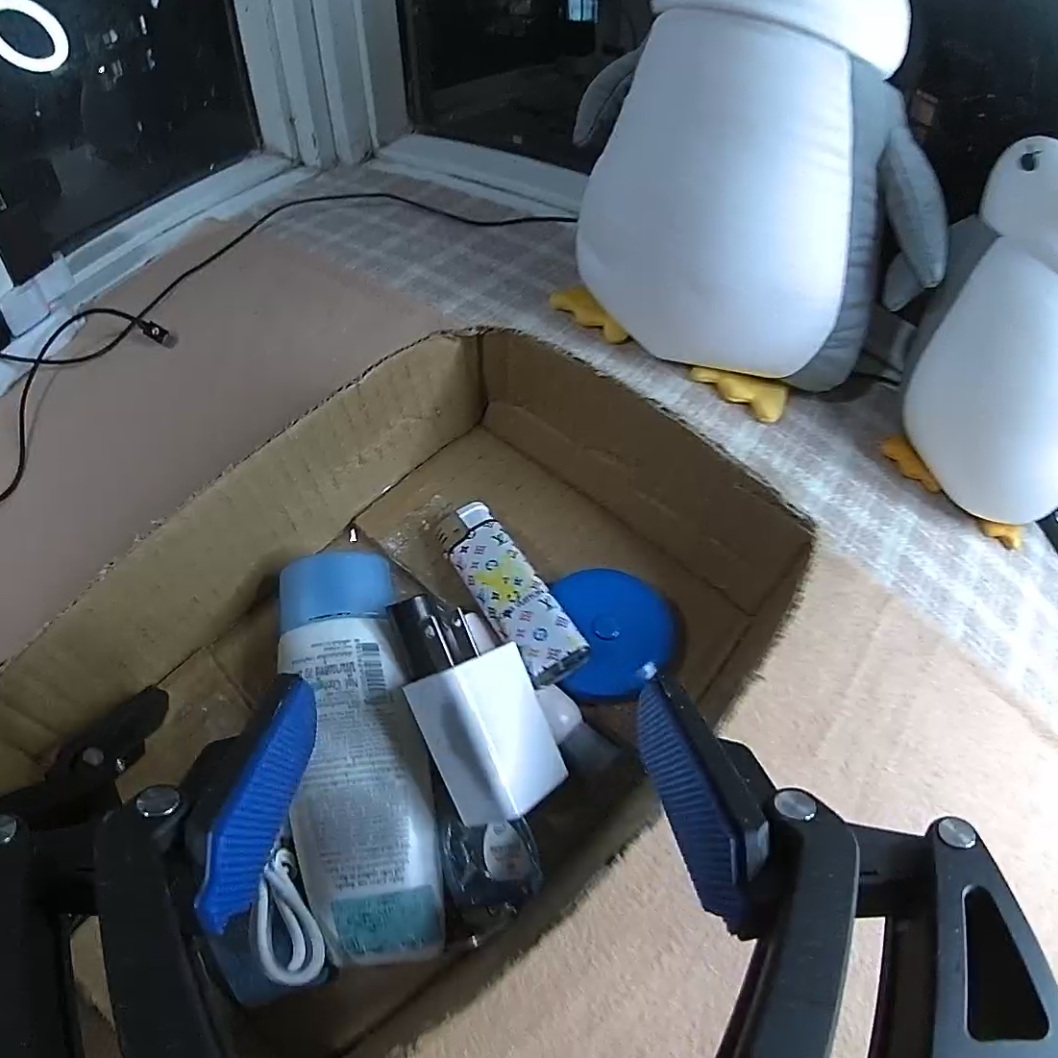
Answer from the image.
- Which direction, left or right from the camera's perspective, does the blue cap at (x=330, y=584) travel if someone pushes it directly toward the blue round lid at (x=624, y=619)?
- Right
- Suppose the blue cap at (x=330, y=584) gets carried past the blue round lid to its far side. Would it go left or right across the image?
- Right
